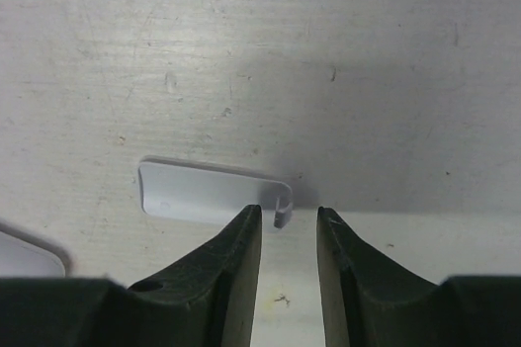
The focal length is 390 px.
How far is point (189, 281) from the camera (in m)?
0.077
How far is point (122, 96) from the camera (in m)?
0.132
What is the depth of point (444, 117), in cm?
13.1
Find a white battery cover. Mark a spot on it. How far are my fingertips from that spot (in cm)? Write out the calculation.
Where the fingertips would meet: at (287, 214), depth: about 14.9 cm
White battery cover: at (204, 194), depth: about 15.4 cm
Ahead = object depth - fingertip depth = 15.4 - 14.9 = 0.5 cm
Right of the fingertips: about -3.3 cm
Down from the fingertips: about -0.7 cm
Distance = sqrt(ahead^2 + right^2 + down^2) = sqrt(0.5^2 + (-3.3)^2 + (-0.7)^2) = 3.4 cm
